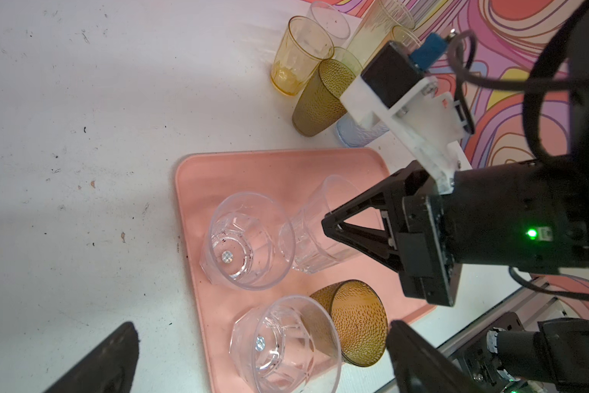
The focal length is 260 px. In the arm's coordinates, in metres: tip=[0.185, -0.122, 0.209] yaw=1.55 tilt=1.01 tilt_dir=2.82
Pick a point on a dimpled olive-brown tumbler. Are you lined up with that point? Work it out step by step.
Dimpled olive-brown tumbler: pixel (350, 301)
Spot straight below the gripper: (177, 334)
Error right in the picture ≈ 0.154 m
Error up in the picture ≈ 0.026 m
Picture right, in the arm's axes = (cos(yaw), sin(yaw)) = (cos(1.55), sin(1.55)) = (0.021, 1.000)
Picture up, in the arm's axes = (-sin(yaw), cos(yaw)) = (-1.000, 0.021)
Move = error right × picture right + error up × picture up = 0.154 × (0.021, 1.000) + 0.026 × (-1.000, 0.021) = (-0.023, 0.155) m
Target = tip + move = (0.185, -0.122) + (-0.023, 0.155) = (0.162, 0.033) m
Length of the move = √((-0.023)² + 0.155²) = 0.157 m
Lined up (within 0.02 m)? 0.157 ≥ 0.02, so no
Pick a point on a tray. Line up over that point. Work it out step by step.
Tray: pixel (284, 175)
Spot straight below the gripper: (177, 334)
Error right in the picture ≈ 0.127 m
Error up in the picture ≈ 0.196 m
Picture right, in the arm's axes = (cos(yaw), sin(yaw)) = (cos(1.55), sin(1.55)) = (0.021, 1.000)
Picture up, in the arm's axes = (-sin(yaw), cos(yaw)) = (-1.000, 0.021)
Move = error right × picture right + error up × picture up = 0.127 × (0.021, 1.000) + 0.196 × (-1.000, 0.021) = (-0.193, 0.131) m
Target = tip + move = (0.185, -0.122) + (-0.193, 0.131) = (-0.008, 0.009) m
Length of the move = √((-0.193)² + 0.131²) = 0.233 m
Lined up before moving (within 0.02 m)? 0.233 ≥ 0.02, so no
